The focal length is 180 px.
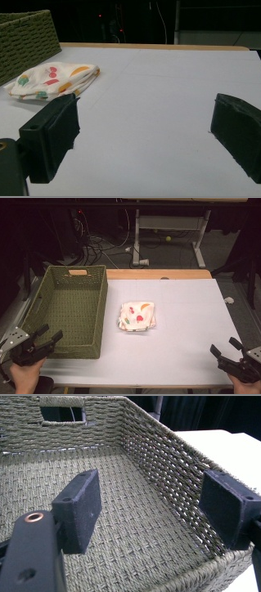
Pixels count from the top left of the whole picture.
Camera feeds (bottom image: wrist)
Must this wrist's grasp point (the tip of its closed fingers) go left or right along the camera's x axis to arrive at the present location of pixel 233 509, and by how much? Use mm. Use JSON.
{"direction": "right", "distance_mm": 36}

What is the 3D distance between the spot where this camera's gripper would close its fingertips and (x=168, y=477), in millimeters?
185

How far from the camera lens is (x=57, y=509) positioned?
0.076 m

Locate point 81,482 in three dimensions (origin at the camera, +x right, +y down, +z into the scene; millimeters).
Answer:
(-25, -6, 94)

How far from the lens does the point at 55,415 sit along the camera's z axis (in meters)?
1.476

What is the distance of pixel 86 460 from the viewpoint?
38.5 centimetres

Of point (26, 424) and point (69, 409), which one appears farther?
point (69, 409)

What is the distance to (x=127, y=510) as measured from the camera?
285 millimetres

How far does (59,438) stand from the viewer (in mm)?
385

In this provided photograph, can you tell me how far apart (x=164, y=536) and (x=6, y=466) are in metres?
0.311

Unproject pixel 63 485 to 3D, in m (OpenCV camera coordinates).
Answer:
(-0.117, -0.015, 0.317)

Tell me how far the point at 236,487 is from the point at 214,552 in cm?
17.5

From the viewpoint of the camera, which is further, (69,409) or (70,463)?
(69,409)

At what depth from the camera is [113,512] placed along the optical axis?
0.917 feet

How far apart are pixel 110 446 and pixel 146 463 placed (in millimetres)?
138

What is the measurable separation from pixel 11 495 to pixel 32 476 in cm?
5.2

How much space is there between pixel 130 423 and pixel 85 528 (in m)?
0.334

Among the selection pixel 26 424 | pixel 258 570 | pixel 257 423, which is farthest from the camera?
pixel 257 423

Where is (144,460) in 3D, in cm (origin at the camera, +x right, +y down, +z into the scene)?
(2.7, -6.6, 35.3)

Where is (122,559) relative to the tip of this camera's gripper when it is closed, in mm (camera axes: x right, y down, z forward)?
(-22, 87, 115)

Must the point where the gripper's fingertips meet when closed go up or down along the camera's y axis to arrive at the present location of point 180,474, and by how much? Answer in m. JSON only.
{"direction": "up", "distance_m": 0.025}

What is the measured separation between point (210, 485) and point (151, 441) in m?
0.234

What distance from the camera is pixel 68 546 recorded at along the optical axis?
82 millimetres

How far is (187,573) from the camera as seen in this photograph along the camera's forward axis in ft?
0.341

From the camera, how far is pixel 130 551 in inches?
9.04

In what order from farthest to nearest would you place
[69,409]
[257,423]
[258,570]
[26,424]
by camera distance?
[69,409], [257,423], [26,424], [258,570]

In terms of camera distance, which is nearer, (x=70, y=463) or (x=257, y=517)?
(x=257, y=517)
